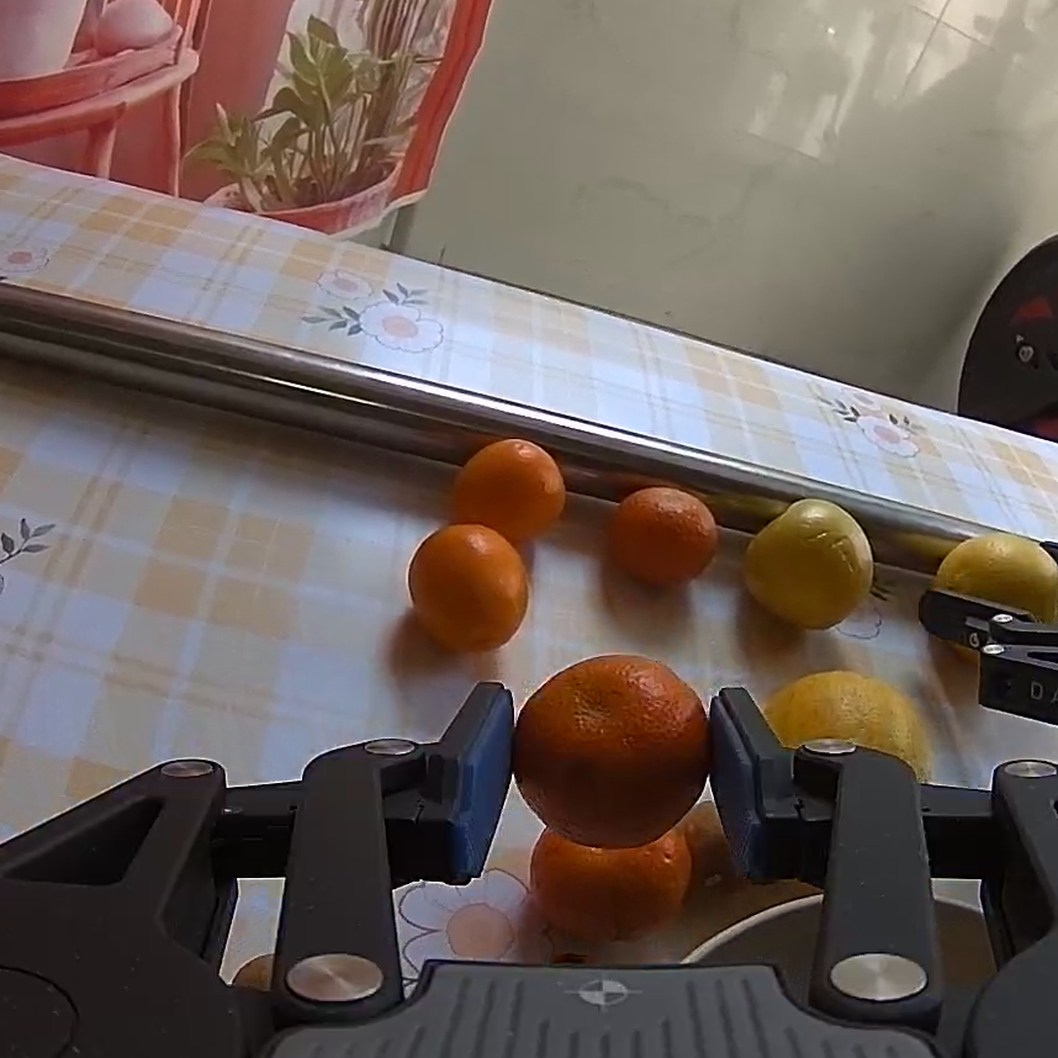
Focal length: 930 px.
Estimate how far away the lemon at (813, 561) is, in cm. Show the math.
Physical span ≈ 4.4 cm
Endpoints: (767, 608), (855, 521)
Span in pixels = √((855 - 767)² + (608 - 521)²) = 124 px
Depth = focal length × physical span / span in pixels = 930 × 4.4 / 124 = 33.0 cm
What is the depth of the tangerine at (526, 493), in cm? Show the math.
Physical span ≈ 3.7 cm
Endpoints: (460, 469), (563, 507)
Span in pixels = √((563 - 460)² + (507 - 469)²) = 110 px
Depth = focal length × physical span / span in pixels = 930 × 3.7 / 110 = 31.3 cm
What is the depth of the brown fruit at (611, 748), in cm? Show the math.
Physical span ≈ 3.0 cm
Endpoints: (611, 656), (611, 847)
Span in pixels = 847 - 656 = 191 px
Depth = focal length × physical span / span in pixels = 930 × 3.0 / 191 = 14.6 cm
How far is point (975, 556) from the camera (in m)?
0.346
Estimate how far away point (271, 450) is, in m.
0.311
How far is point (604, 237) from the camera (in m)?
1.437
